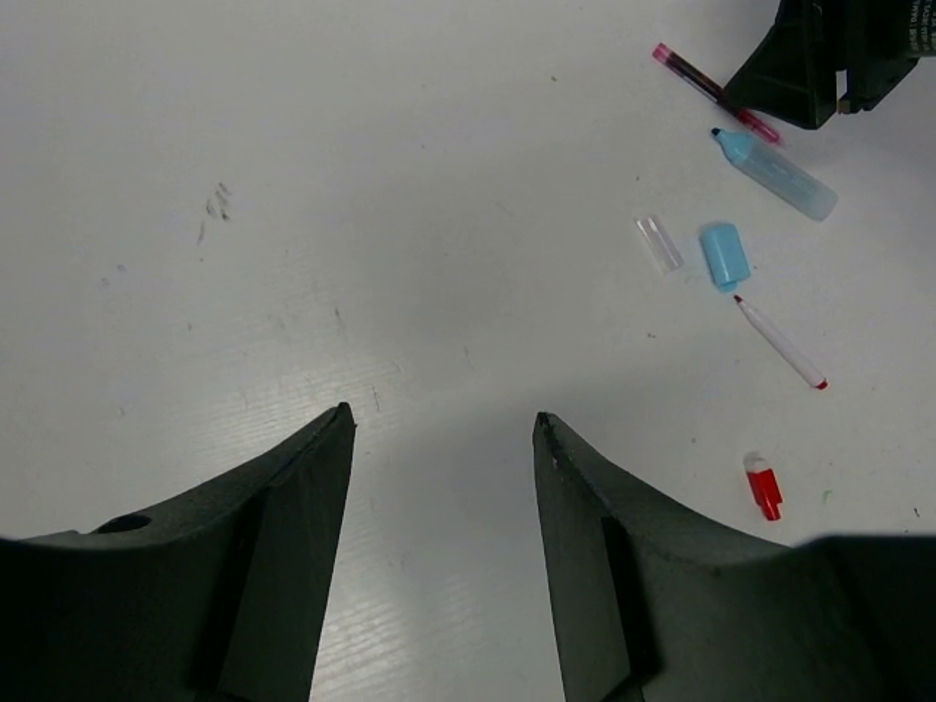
Input: If someone looks at a mirrored copy of this photo, which side, right or left, should they search for the red cap at pixel (765, 489)?
Output: Left
Input: From the camera's view, which way would the red cap at pixel (765, 489) have to be slid to move it toward the gripper, left or right?
Output: Left
